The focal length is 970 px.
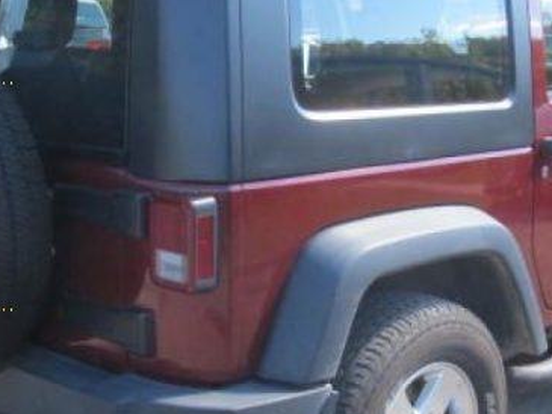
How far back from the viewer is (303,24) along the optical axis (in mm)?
2573

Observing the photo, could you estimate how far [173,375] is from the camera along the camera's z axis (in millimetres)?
2475

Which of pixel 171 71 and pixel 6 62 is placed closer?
pixel 171 71

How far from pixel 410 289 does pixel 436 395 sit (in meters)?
0.33

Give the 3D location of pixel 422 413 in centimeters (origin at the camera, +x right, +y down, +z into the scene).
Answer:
(44, 61, 287)

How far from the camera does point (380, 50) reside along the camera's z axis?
2829 mm

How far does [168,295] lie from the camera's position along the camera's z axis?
2431 mm

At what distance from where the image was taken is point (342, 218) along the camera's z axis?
2.65m

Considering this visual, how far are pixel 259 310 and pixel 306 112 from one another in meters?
0.53

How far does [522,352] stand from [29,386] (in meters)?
1.66

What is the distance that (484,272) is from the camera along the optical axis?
312cm

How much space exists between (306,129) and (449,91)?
0.69 meters

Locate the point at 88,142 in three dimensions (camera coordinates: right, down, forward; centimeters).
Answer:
(-50, -17, 264)

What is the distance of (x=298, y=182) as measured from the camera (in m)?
2.51

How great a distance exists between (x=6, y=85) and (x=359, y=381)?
1.35 m

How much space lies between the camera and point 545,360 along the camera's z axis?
3622 mm

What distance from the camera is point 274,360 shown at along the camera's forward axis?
2481 millimetres

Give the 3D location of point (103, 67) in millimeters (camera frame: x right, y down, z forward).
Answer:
(-459, -372, 2620)

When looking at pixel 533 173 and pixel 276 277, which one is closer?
pixel 276 277

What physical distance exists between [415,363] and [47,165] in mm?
1174

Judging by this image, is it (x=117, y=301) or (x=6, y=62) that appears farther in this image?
(x=6, y=62)
